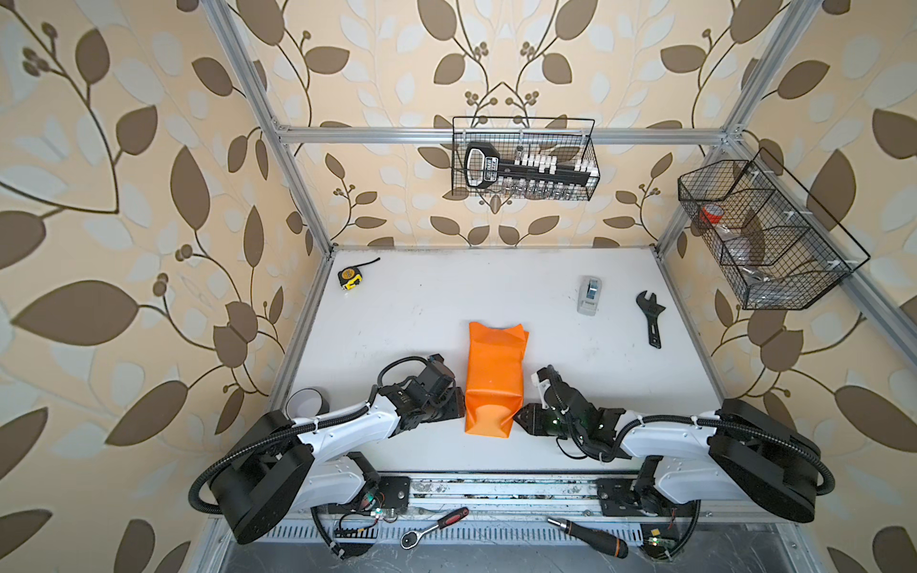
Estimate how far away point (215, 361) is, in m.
0.754
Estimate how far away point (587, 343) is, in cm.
99.5
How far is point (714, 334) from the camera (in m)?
1.004
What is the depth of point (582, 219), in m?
1.167
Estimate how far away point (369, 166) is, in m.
1.019
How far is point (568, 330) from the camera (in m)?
1.016
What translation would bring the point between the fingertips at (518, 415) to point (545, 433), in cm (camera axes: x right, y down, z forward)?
4.8, 0.5, -9.1
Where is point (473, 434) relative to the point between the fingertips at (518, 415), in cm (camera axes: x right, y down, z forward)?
-11.0, 4.0, -1.3
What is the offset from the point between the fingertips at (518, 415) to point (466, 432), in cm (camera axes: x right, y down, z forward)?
-12.6, 3.2, -2.1
